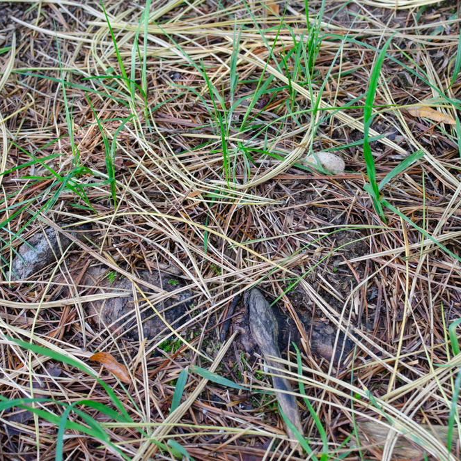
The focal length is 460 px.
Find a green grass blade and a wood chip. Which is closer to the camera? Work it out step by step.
Green grass blade: at (366, 129), depth ~ 28.5 cm
Wood chip: at (431, 115), depth ~ 34.9 cm
Comparison: 28.5 < 34.9
Answer: green grass blade
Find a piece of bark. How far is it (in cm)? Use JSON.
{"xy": [270, 349], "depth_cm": 29.0}
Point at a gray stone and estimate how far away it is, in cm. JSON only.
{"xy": [40, 252], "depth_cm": 32.9}
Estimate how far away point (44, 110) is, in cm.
39.0
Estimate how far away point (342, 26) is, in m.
0.396
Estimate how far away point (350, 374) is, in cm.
28.8
